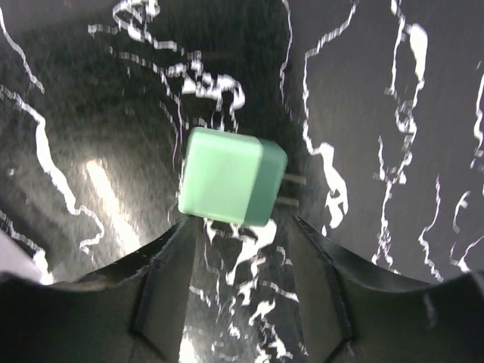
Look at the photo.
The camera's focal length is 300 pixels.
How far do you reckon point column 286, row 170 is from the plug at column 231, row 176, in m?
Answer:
around 0.045 m
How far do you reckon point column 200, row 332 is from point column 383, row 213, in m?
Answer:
around 0.143 m
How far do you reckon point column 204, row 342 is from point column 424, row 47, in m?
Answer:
around 0.223 m
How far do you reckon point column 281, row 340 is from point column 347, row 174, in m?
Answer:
around 0.127 m
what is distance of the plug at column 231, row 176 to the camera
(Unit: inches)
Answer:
around 5.2 in
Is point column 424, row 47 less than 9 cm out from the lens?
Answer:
no
